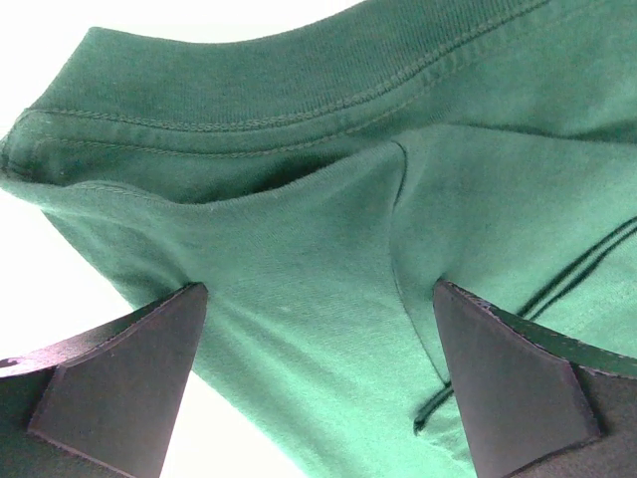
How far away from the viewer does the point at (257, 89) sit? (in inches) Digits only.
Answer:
4.7
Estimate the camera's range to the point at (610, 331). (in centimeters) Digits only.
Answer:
16.5
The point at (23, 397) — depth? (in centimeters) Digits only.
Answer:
6.1
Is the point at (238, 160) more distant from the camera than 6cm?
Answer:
Yes
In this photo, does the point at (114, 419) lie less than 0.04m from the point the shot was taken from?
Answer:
No
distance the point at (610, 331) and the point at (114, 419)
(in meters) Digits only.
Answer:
0.195
